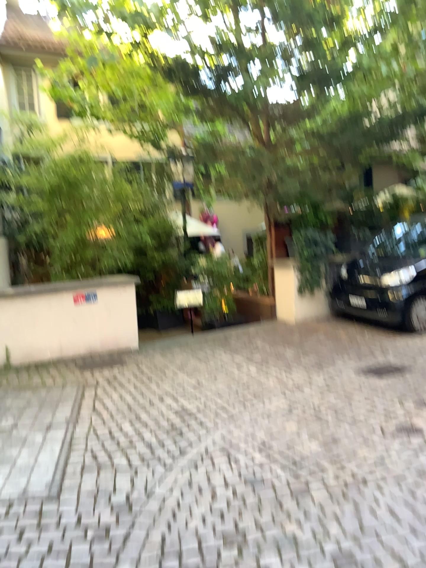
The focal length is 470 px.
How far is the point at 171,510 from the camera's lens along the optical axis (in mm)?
2504

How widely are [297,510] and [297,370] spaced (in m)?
2.31

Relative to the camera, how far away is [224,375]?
4.67 metres

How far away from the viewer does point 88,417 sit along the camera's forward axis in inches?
147

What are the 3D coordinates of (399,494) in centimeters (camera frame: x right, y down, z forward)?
(103, 119, 260)

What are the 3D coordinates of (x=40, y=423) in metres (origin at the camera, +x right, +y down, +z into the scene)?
(-1.33, 1.13, 3.67)

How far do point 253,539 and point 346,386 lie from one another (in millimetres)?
2228

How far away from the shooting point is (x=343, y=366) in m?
4.72

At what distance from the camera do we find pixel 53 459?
3086 millimetres

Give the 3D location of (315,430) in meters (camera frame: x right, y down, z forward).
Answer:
(0.74, 1.09, 3.39)

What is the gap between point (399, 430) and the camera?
3.38 meters

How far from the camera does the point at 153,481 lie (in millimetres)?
2818

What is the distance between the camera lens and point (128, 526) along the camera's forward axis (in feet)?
7.77

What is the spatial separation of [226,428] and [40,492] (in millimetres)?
1351

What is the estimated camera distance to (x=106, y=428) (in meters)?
3.56
